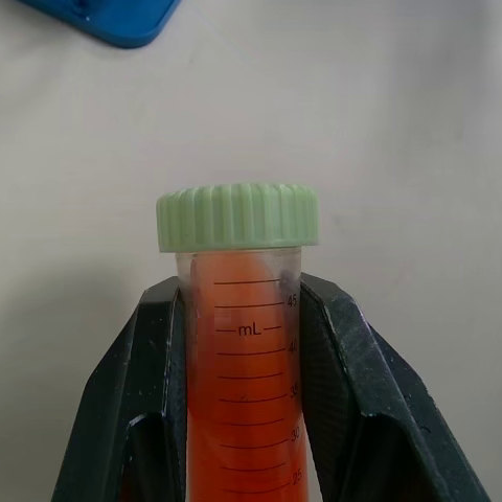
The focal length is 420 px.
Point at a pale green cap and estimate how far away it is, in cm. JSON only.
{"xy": [247, 214], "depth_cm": 7.6}
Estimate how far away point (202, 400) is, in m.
0.08
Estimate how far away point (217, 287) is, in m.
0.08
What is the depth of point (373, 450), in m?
0.06
